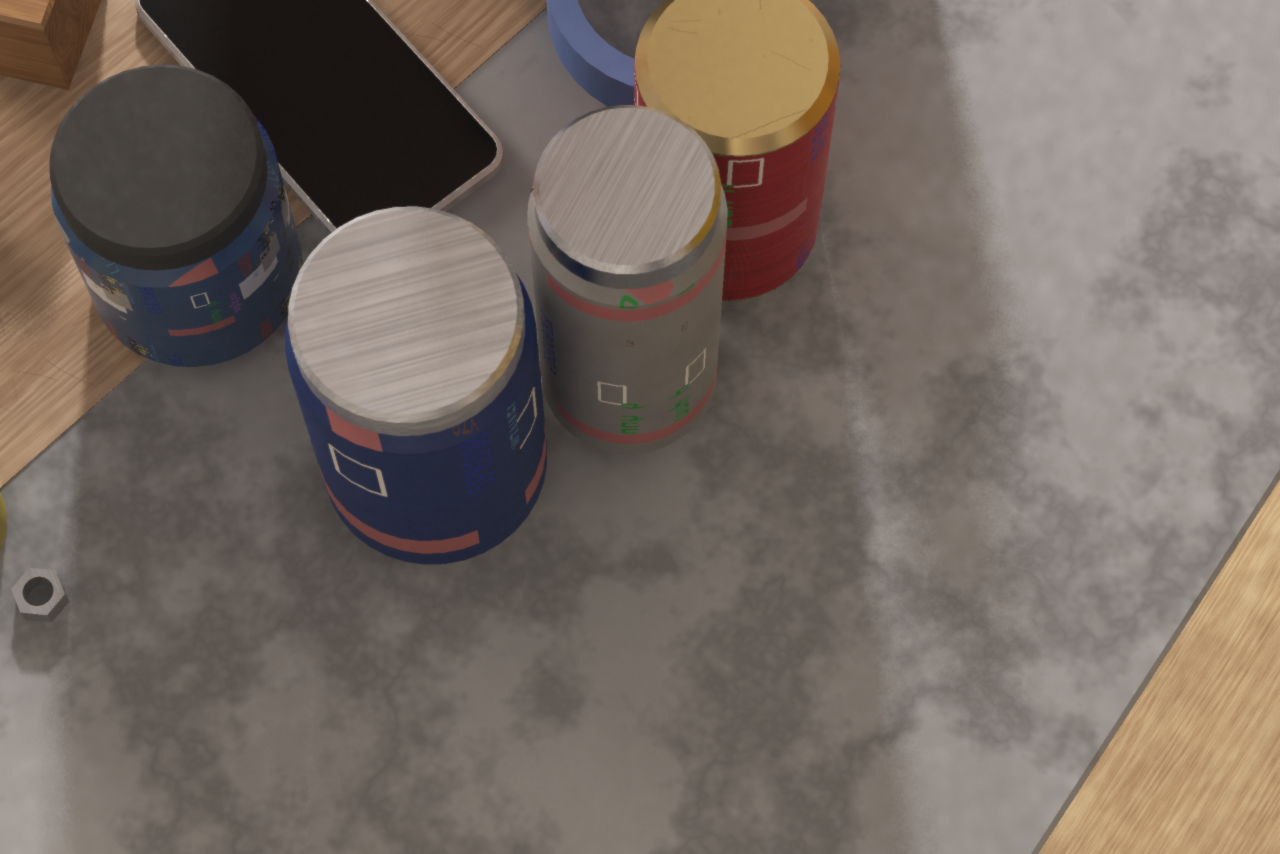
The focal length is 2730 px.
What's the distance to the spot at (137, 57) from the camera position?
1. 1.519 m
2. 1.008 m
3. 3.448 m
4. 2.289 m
2.
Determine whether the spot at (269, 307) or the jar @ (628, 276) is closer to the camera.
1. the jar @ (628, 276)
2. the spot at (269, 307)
1.
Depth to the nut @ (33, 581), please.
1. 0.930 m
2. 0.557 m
1.
